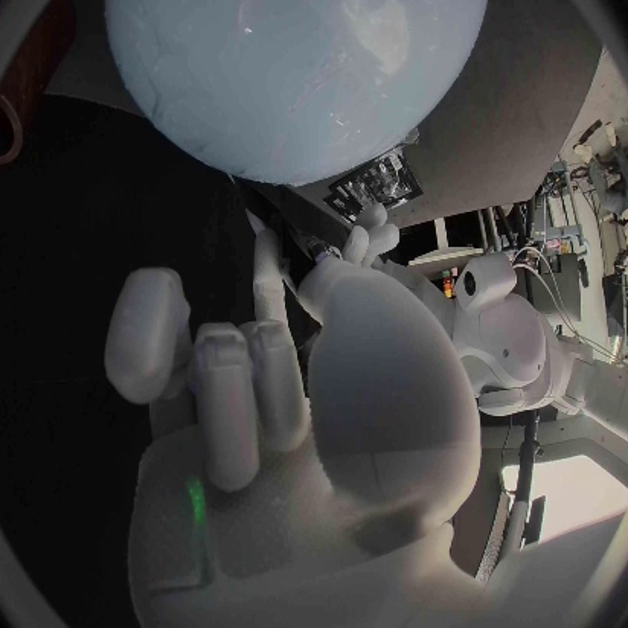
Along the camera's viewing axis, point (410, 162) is 34.1 centimetres out.
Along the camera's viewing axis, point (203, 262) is 55.6 centimetres out.
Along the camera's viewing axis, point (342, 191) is 42.2 centimetres out.
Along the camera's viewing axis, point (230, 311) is 64.1 centimetres out.
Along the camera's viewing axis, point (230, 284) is 64.2 centimetres out.
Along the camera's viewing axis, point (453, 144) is 27.6 centimetres out.
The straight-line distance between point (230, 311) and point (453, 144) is 69.1 centimetres.
